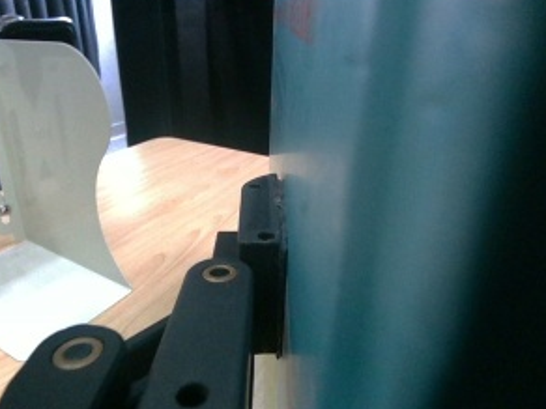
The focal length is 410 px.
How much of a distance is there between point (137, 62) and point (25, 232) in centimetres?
122.7

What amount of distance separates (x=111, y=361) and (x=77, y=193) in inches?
10.31

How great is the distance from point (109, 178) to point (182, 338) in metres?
0.482

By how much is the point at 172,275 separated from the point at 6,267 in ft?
0.447

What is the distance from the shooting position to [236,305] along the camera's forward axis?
7.2 cm

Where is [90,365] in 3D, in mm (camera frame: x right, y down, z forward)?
(-27, 24, 59)

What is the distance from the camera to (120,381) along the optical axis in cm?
6.2

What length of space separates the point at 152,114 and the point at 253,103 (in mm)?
391

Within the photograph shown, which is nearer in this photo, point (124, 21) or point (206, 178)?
point (206, 178)

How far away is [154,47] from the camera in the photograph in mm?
1426

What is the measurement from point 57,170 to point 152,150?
312 mm

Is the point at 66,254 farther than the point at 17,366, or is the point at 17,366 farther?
the point at 66,254

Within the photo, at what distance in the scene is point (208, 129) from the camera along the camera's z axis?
5.308 feet

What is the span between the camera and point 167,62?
1.468 m

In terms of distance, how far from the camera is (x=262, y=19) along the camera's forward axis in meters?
1.341

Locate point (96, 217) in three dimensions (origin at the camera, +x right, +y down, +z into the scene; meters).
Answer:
(-0.129, 0.009, 0.292)

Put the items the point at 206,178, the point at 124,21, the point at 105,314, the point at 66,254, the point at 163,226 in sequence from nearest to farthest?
1. the point at 105,314
2. the point at 66,254
3. the point at 163,226
4. the point at 206,178
5. the point at 124,21

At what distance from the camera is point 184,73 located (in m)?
1.502

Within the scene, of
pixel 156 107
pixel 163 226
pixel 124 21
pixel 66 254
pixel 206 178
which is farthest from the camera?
pixel 156 107

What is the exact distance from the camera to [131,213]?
1.364 feet

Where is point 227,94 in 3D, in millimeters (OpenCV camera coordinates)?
(-174, -416, 1519)

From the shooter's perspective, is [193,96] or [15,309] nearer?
[15,309]

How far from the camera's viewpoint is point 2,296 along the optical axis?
0.289 metres
